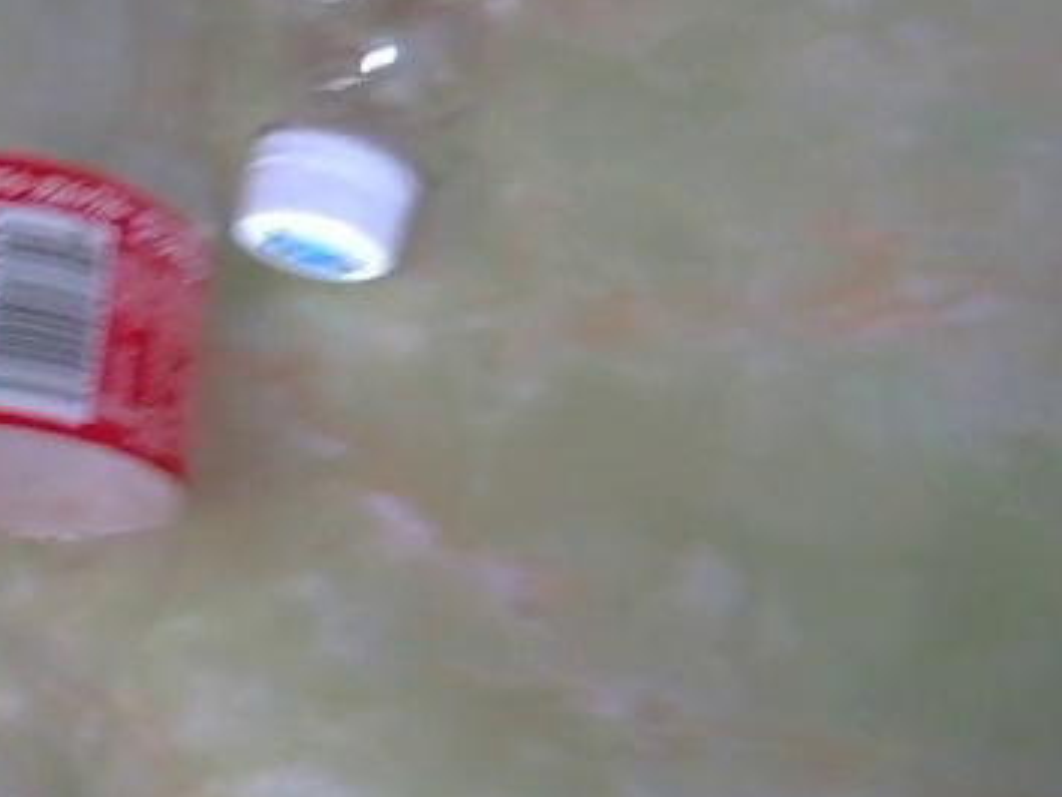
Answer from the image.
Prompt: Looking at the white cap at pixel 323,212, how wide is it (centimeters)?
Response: 3

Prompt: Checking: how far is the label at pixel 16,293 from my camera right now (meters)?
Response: 0.18

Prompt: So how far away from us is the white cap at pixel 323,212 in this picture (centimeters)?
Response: 21

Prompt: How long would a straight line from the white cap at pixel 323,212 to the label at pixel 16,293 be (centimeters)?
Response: 6

